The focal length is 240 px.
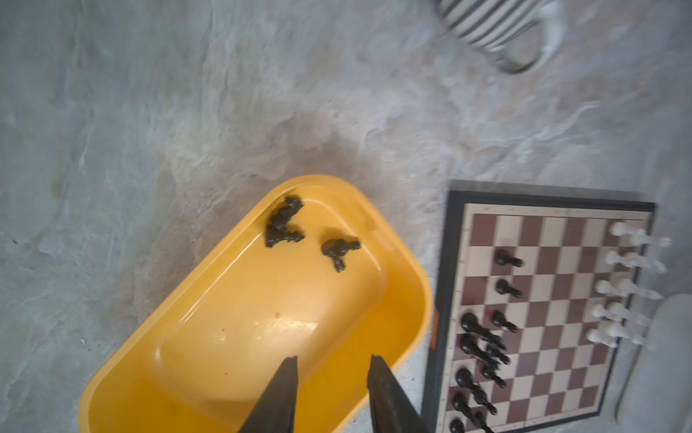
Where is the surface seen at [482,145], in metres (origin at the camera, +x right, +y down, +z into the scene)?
(0.158, -0.084, 0.256)

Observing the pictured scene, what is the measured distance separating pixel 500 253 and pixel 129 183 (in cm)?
35.5

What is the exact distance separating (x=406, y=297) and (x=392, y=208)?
0.271 ft

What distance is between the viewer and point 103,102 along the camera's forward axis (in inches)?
7.15

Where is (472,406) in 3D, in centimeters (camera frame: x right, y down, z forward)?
(17.0, 20.0, 29.3)

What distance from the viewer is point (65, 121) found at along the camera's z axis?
17.9cm

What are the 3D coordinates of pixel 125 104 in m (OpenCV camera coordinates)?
(-0.159, -0.091, 0.185)

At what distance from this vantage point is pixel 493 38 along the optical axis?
20.0 centimetres

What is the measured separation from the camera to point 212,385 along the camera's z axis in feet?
0.76

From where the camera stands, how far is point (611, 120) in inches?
11.33

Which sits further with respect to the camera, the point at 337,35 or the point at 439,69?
the point at 439,69

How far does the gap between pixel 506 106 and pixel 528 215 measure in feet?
0.37

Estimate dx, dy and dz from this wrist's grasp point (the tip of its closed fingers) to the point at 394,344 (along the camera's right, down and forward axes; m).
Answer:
(0.054, 0.041, 0.115)

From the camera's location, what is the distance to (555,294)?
292 mm

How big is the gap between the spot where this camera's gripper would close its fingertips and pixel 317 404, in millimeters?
159

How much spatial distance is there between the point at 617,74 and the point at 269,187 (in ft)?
1.35

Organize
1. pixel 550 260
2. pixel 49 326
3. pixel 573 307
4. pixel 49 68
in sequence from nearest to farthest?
1. pixel 49 68
2. pixel 49 326
3. pixel 550 260
4. pixel 573 307

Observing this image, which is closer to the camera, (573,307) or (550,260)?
(550,260)

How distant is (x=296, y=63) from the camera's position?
206 mm

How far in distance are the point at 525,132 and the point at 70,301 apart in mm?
459

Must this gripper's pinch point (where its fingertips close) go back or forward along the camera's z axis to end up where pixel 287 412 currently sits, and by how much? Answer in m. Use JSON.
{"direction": "back", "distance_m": 0.026}

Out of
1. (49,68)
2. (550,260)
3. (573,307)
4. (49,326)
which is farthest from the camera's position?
(573,307)

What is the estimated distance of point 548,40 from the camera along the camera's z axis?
7.03 inches

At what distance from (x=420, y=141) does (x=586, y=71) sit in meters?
0.21

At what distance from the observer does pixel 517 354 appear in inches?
11.60

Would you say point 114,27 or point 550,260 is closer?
point 114,27

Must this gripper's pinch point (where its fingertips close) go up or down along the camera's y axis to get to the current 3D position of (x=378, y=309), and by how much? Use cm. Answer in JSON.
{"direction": "down", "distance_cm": 2.5}
